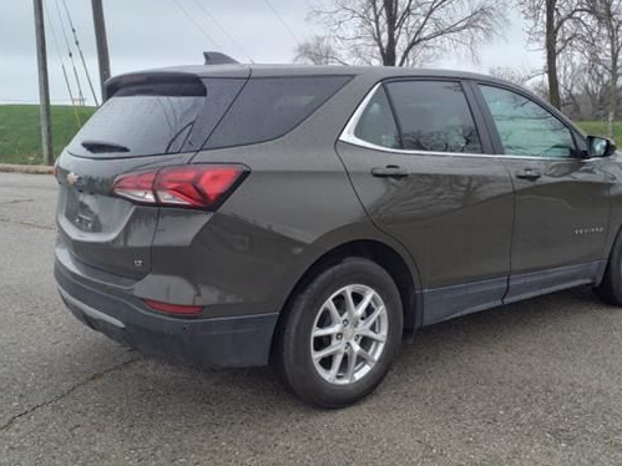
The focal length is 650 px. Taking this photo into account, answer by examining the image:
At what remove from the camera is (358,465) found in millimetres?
2730

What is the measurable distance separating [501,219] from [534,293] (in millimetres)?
642

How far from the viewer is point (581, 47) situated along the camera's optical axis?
21.1 m

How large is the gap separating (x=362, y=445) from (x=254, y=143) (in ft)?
4.67

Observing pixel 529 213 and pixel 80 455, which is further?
pixel 529 213

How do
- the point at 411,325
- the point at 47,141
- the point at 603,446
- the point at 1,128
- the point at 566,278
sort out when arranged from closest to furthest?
the point at 603,446
the point at 411,325
the point at 566,278
the point at 47,141
the point at 1,128

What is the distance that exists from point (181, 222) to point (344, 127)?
3.10 ft

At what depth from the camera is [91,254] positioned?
3185mm

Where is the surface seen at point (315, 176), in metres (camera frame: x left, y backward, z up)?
(-0.02, -3.00, 0.26)

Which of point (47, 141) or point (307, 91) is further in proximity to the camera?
point (47, 141)

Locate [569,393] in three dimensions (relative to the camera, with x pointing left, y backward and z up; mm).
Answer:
(-1329, -3308, -825)

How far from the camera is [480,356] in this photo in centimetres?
383

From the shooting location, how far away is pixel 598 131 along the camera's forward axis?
19.7 metres

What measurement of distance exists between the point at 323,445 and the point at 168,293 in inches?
37.6

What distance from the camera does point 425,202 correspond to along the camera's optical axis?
132 inches

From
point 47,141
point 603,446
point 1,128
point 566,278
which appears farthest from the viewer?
point 1,128

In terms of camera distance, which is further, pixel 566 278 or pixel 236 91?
pixel 566 278

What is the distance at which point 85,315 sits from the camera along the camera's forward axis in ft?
10.8

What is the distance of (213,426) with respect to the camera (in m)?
3.12

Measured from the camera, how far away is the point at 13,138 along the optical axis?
88.3ft

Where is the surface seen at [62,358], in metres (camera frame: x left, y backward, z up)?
(1.50, -4.04, -0.76)

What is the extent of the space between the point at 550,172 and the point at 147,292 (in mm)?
2587

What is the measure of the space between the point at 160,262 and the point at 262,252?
43cm
